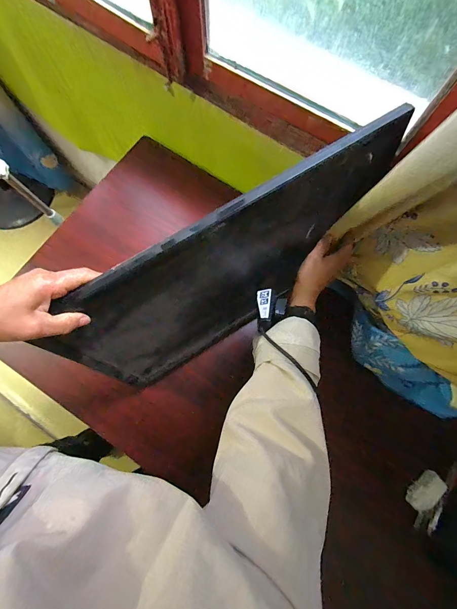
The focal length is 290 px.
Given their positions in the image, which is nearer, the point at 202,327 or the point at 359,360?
the point at 202,327

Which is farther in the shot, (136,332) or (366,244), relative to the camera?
(366,244)

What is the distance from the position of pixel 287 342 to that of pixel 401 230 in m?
0.264

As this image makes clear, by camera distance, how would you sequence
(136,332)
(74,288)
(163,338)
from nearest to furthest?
(74,288) → (136,332) → (163,338)

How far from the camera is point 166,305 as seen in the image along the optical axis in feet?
1.342

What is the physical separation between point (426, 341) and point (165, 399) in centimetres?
47.7

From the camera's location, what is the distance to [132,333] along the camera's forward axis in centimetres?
40.9

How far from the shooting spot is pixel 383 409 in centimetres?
62.1

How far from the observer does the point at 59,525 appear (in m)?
0.180

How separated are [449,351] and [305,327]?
0.725ft

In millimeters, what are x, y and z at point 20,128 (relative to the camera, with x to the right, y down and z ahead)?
(-859, -727, 1190)

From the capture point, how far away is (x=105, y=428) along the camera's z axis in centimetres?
55.4

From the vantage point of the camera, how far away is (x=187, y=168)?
0.804m

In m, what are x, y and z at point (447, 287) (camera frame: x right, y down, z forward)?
(0.281, -0.022, 0.369)

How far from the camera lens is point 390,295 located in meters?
0.424

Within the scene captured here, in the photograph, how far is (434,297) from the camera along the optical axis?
394mm

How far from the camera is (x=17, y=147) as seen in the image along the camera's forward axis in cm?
128.6

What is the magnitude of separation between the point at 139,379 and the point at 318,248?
0.387 m

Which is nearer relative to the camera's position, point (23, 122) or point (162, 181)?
point (162, 181)

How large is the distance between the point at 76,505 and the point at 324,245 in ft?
1.427

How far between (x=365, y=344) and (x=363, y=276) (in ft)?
0.439

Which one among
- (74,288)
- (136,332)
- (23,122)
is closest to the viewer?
(74,288)

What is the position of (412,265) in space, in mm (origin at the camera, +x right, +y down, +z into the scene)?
(288, -61, 450)
